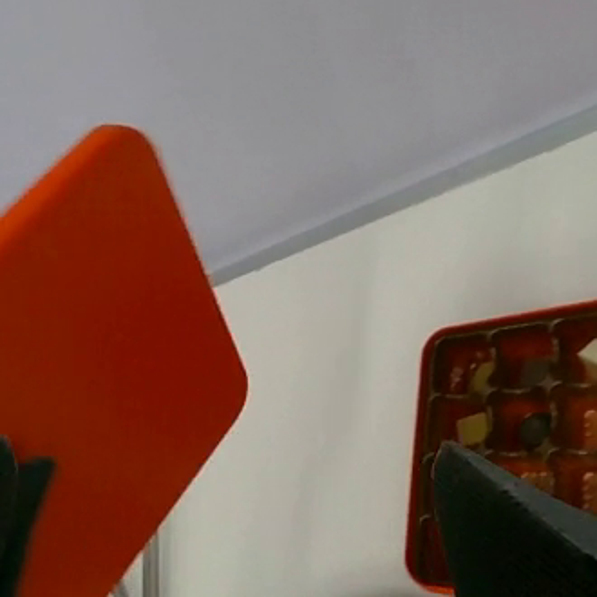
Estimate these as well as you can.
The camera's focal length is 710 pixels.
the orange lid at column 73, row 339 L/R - left
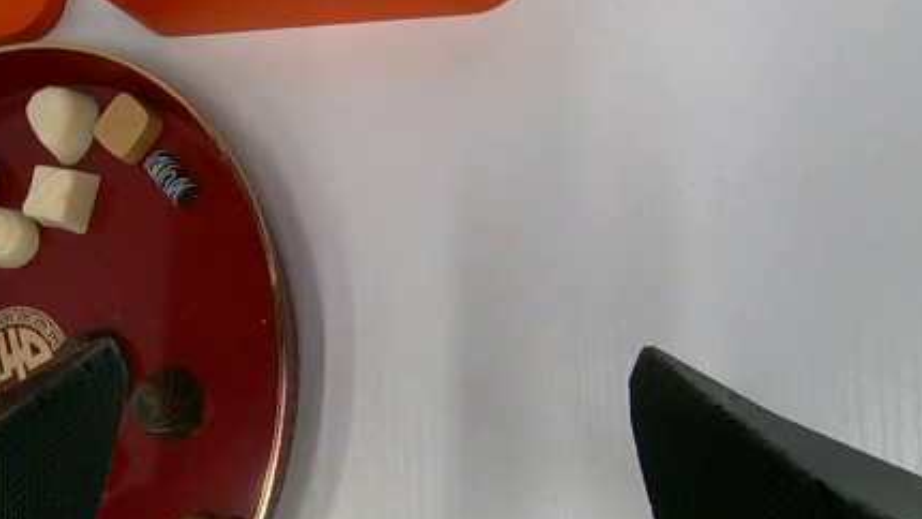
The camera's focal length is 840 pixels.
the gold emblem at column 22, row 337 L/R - left
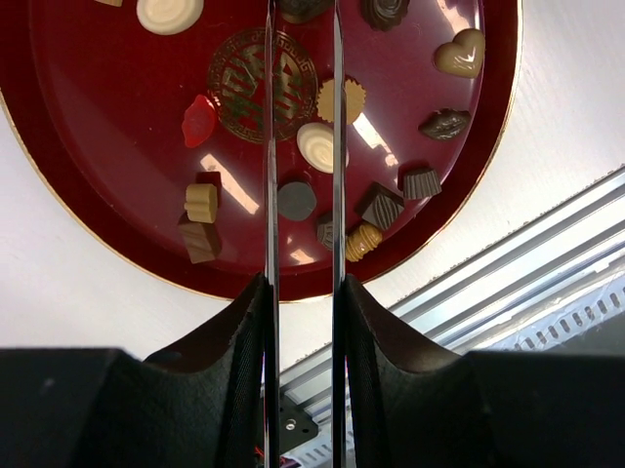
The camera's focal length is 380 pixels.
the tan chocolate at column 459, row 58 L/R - right
